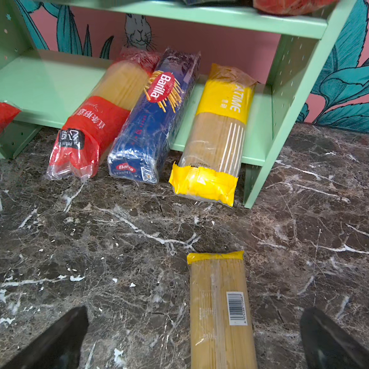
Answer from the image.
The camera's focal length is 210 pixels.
- Camera view: the Barilla pack at <151, 131> left or right of the gripper?
- left
- Camera view: the yellow-ended pack at <220, 313> left or right of the gripper?
- right
- Along the approach vector, what's the offset from the TCP to the yellow-ended pack at <220, 313>?
- 5 inches
- Looking down the gripper's axis, how far ahead of the tips is the Barilla pack at <151, 131>?
- 8 inches
